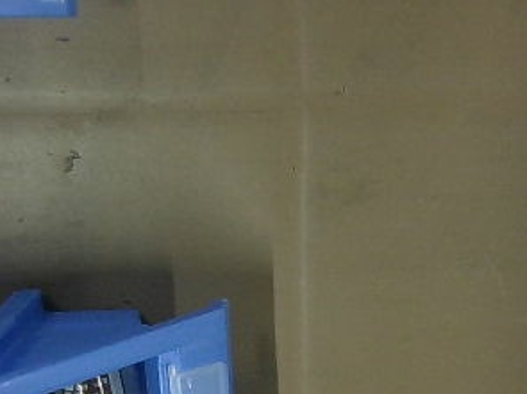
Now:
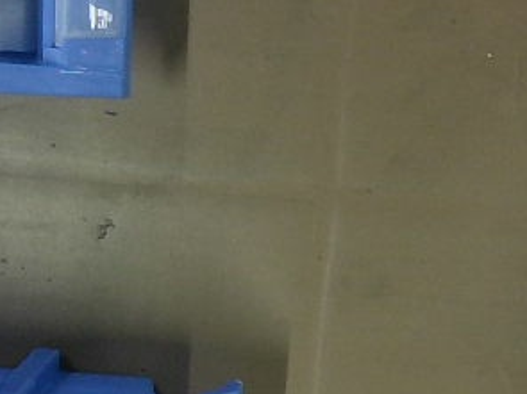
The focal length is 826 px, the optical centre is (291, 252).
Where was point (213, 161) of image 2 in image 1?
[173, 78]
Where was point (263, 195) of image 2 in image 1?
[228, 108]
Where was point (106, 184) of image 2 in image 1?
[66, 114]
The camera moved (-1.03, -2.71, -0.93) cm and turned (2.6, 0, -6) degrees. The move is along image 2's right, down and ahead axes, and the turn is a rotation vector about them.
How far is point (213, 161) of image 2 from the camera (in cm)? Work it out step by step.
Match in image 1: (173, 78)
Lens distortion: small
Corrected for the turn = (173, 78) rotated by (-2.6, 0, 6) degrees = (191, 105)
Parallax in y = 105 - 161 = -56 px
Pixels from centre = 105 - 252 = -147 px
Depth = (focal length * move down - pixels from centre * move ahead) / parallax = (826 * (-2.71) - (-147) * (-0.93)) / (-56) = (-2238.46 - 136.71) / (-56) = -2375.17 / (-56) = 42.4 cm
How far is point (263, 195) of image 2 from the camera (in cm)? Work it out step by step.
Match in image 1: (228, 108)
Lens distortion: small
Corrected for the turn = (228, 108) rotated by (-2.6, 0, 6) degrees = (242, 141)
Parallax in y = 141 - 195 = -54 px
Pixels from centre = 141 - 252 = -111 px
Depth = (focal length * move down - pixels from centre * move ahead) / parallax = (826 * (-2.71) - (-111) * (-0.93)) / (-54) = (-2238.46 - 103.23) / (-54) = -2341.69 / (-54) = 43.4 cm
